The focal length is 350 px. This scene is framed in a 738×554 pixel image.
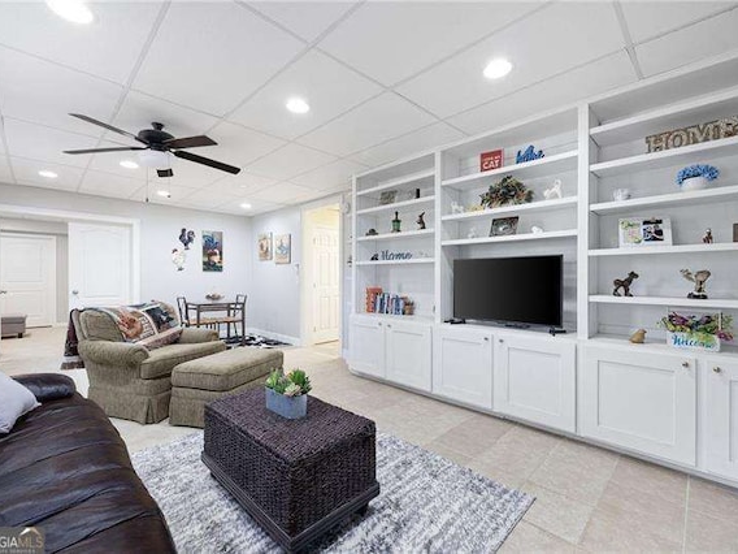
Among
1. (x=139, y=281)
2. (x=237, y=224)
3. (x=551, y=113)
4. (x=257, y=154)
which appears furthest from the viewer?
(x=237, y=224)

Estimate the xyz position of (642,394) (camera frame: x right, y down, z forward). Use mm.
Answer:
(1783, 764, 2196)

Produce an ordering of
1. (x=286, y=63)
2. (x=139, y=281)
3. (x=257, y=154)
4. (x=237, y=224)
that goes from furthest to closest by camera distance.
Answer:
(x=237, y=224)
(x=139, y=281)
(x=257, y=154)
(x=286, y=63)

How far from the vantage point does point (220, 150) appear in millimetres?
3603

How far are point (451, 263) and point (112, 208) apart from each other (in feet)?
18.3

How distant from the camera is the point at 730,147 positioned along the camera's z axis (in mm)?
2074

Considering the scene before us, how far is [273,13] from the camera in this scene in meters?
1.75

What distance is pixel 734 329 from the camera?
2185 mm

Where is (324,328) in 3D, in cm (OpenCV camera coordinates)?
(-83, 96, 653)

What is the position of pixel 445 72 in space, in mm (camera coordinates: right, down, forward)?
(493, -1318, 2213)

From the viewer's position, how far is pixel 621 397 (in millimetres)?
2279

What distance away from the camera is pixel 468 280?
3.30 m

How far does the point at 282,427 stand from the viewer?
68.0 inches

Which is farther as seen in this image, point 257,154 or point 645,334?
point 257,154

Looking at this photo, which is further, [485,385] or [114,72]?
[485,385]

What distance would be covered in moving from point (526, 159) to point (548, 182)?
305 mm

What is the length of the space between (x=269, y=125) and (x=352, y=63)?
1163 millimetres

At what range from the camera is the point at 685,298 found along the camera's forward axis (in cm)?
227

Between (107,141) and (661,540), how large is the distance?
4972 millimetres

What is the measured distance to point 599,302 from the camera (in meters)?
2.57

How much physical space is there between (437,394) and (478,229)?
1.71m

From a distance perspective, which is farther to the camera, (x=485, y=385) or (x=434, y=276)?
(x=434, y=276)

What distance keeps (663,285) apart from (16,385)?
404 cm
